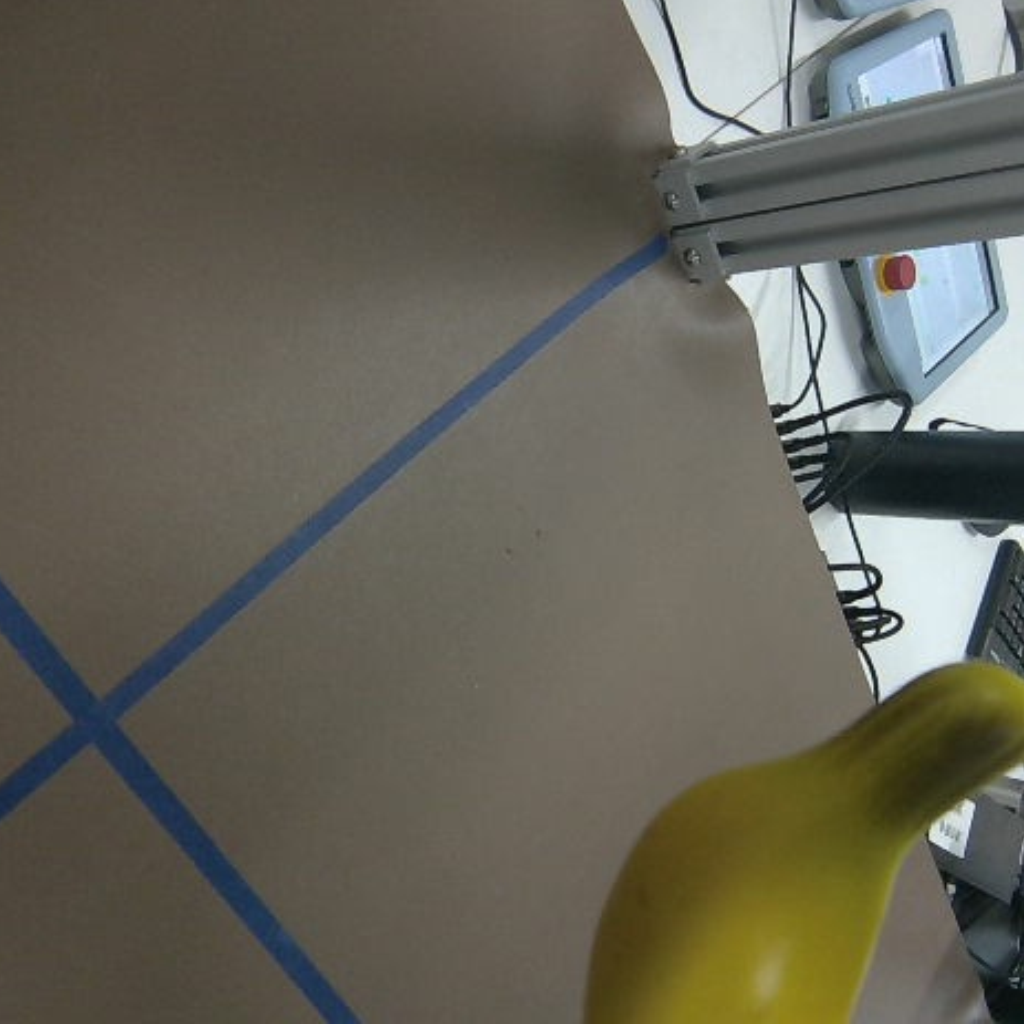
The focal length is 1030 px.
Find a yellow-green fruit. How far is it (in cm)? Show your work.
Position in the image: (744, 912)
Endpoints: (705, 781), (884, 907)
Span in pixels = sqrt((884 - 705)**2 + (907 - 781)**2) = 219 px
Physical span ~ 2.8 cm
Depth = focal length * physical span / span in pixels = 1030 * 2.8 / 219 = 13.2 cm
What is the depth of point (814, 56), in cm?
82.4
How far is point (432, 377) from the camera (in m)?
0.454
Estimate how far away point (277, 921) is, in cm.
41.5
